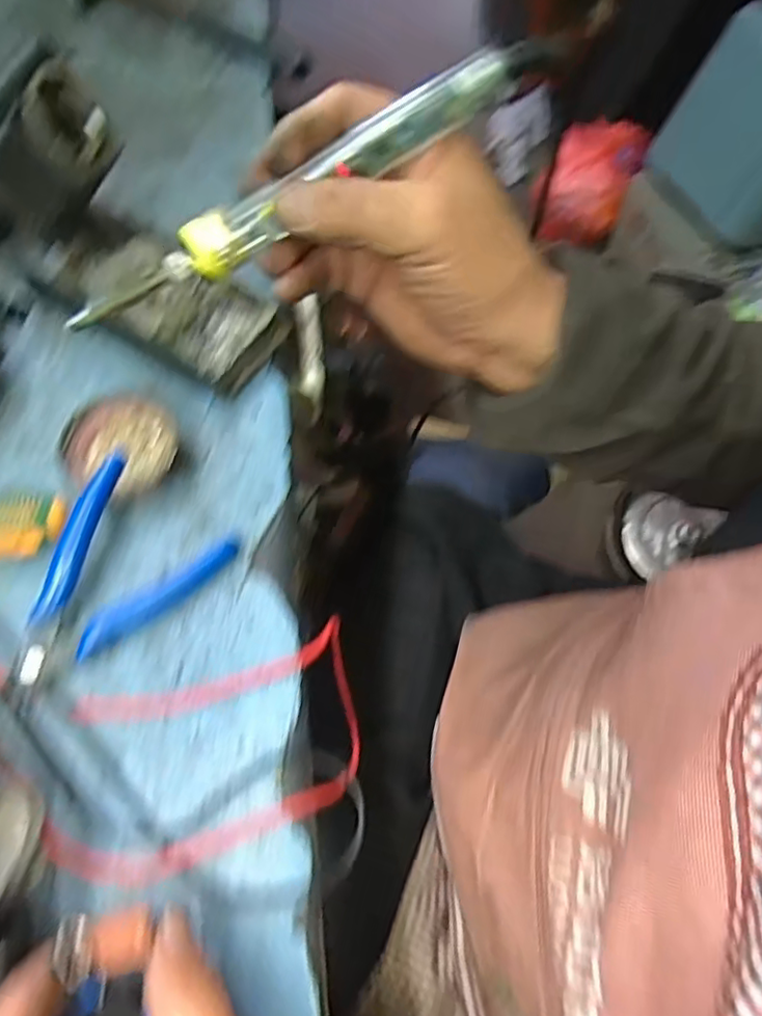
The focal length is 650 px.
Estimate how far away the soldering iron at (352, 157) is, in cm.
27.2
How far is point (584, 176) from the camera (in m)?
1.44
